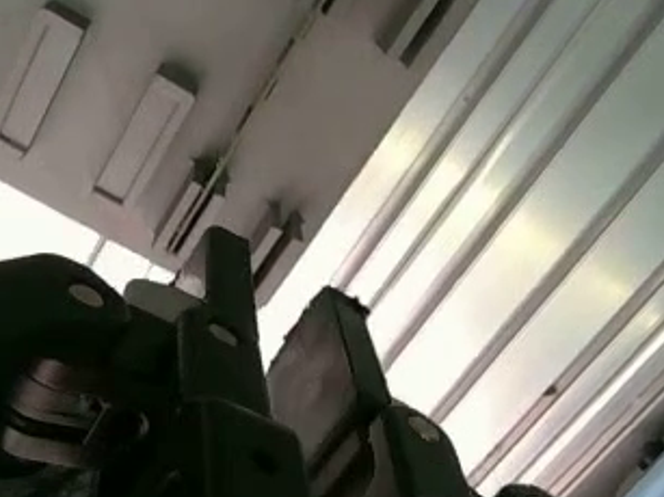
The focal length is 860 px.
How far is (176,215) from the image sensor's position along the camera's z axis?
334 millimetres

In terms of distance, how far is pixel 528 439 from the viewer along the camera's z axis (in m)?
0.430

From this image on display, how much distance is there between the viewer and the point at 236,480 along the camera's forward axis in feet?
0.269

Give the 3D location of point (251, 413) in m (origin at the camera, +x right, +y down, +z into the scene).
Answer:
(-0.009, 0.019, 0.095)

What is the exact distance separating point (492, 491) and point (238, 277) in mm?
339

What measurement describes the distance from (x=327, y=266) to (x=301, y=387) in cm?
24.2

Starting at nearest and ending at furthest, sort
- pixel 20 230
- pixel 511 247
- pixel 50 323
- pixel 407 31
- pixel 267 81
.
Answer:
1. pixel 50 323
2. pixel 407 31
3. pixel 267 81
4. pixel 20 230
5. pixel 511 247

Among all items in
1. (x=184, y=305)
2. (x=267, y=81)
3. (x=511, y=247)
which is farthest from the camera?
(x=511, y=247)

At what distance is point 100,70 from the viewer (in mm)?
331

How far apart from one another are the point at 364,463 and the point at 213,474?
42mm

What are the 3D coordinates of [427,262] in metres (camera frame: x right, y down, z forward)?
(0.041, 0.007, 0.386)

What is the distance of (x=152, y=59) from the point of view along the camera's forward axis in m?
0.331

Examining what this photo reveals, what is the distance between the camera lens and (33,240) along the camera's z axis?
36.5cm

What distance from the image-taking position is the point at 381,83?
13.55 inches

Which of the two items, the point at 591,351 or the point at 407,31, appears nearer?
the point at 407,31

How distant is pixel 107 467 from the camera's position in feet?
0.339

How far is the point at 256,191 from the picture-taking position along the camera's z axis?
356 mm

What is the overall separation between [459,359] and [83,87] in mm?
208

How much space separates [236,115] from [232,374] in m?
0.246

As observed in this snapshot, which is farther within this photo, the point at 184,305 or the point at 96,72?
the point at 96,72

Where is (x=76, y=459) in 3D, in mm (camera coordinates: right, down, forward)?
(-32, 26, 101)

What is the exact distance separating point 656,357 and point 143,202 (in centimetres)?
24.5

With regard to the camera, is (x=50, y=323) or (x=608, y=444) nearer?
(x=50, y=323)
